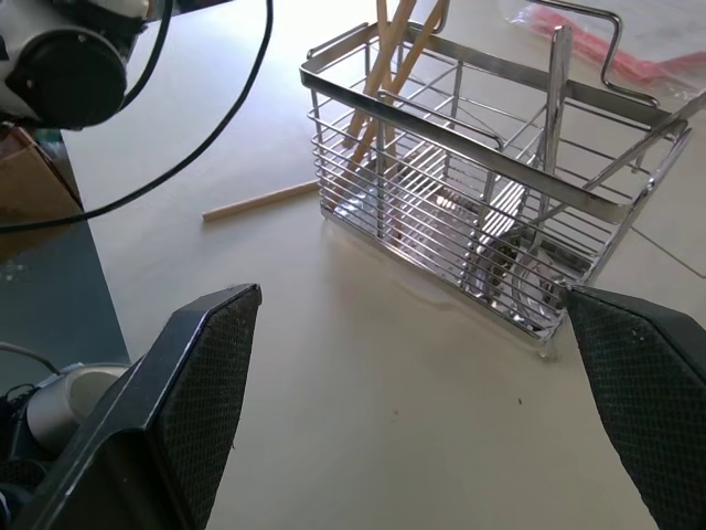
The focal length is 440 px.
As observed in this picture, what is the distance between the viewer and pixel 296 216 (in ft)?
1.28

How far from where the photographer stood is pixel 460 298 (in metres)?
0.32

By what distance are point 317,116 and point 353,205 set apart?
78mm

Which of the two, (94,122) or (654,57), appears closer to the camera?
(94,122)

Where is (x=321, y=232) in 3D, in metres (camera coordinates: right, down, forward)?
(-0.022, -0.029, 0.376)

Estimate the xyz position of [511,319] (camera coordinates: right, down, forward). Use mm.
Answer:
(113, 37, 296)

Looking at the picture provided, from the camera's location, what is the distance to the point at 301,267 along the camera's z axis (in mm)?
353

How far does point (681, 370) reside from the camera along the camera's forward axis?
2.56 inches

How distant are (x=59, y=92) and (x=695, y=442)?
28.8cm

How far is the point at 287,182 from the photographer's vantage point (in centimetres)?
41.9

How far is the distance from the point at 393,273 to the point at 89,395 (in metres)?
0.31

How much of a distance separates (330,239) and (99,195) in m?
0.23

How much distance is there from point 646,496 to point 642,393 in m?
0.02

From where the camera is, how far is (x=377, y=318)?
319 millimetres

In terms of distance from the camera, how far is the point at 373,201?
1.156 ft

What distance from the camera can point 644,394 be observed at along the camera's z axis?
7.3cm

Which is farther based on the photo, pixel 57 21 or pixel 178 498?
pixel 57 21

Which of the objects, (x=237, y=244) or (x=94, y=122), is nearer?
(x=94, y=122)

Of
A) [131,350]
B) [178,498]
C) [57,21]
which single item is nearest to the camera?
[178,498]

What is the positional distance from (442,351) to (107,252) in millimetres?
292

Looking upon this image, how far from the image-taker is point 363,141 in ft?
1.02

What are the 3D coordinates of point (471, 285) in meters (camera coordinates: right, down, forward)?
(0.087, 0.014, 0.303)

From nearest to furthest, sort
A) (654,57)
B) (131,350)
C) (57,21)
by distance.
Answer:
1. (57,21)
2. (131,350)
3. (654,57)
